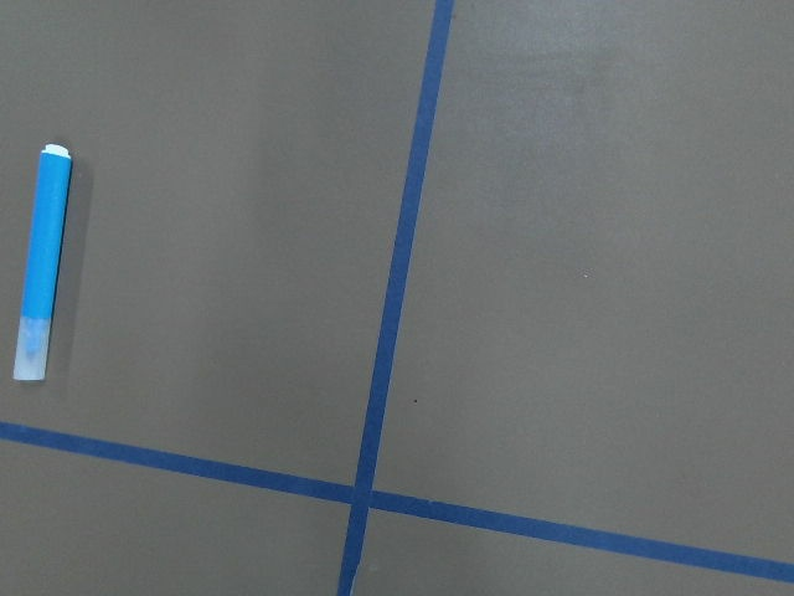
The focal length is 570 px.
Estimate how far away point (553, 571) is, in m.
0.310
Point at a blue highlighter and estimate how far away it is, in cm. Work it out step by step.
Location: (42, 260)
Endpoints: (28, 380), (58, 145)
Size in the image = sqrt((58 - 28)^2 + (380 - 145)^2) = 237 px
True size: about 13.4 cm
Depth = focal length * true size / size in the image = 570 * 13.4 / 237 = 32.2 cm
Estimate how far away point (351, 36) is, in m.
0.321
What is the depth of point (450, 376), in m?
0.314
